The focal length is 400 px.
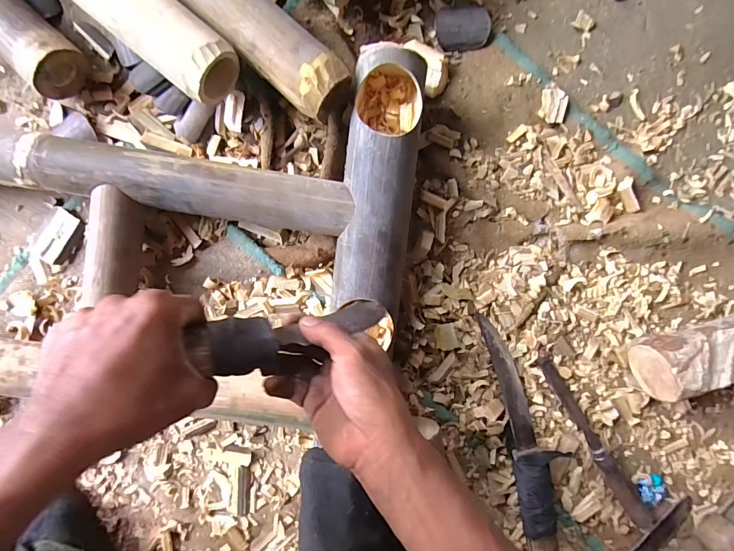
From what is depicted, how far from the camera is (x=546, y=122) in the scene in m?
0.484

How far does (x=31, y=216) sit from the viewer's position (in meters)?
0.468

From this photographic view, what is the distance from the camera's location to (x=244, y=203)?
0.412 metres

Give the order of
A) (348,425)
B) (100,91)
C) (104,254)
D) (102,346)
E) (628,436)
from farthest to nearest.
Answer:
(628,436), (100,91), (104,254), (348,425), (102,346)

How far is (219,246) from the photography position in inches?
18.53

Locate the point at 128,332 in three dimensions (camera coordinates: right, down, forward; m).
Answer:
(-0.147, 0.035, 0.245)

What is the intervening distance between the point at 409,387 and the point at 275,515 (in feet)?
0.744

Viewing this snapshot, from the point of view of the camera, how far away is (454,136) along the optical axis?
1.574ft

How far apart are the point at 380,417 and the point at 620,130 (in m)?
0.466

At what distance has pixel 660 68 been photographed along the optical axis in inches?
19.39

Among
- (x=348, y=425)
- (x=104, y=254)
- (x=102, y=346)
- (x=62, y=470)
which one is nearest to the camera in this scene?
(x=62, y=470)

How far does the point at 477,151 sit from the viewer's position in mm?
486

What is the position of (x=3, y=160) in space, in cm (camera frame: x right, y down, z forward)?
(-36.2, -11.4, 39.6)

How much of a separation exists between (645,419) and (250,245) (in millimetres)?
540

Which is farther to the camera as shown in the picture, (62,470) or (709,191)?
(709,191)

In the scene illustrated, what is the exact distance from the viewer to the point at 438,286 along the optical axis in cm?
47.9

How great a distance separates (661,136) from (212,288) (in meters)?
0.579

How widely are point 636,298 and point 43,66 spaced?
2.344 ft

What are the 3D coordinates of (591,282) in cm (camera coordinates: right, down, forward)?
(28.2, 0.9, 49.9)

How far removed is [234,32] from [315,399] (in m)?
0.367

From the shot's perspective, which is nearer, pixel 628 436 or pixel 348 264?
pixel 348 264

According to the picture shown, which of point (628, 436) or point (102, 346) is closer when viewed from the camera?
point (102, 346)

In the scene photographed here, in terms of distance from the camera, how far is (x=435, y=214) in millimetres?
485
